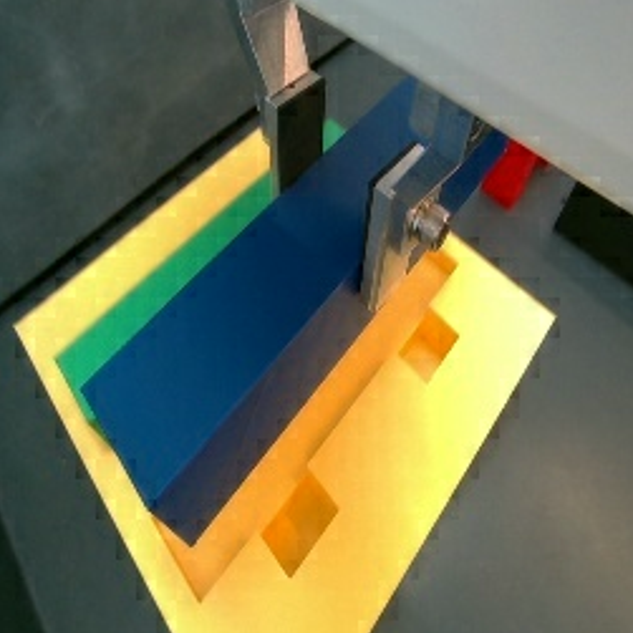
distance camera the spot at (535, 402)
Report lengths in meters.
0.267
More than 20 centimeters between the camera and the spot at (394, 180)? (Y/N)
N
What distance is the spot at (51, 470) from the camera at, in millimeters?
249
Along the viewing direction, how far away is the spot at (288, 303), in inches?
4.8
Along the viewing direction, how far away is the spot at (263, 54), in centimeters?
11.9
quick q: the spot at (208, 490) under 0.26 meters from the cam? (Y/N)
Y
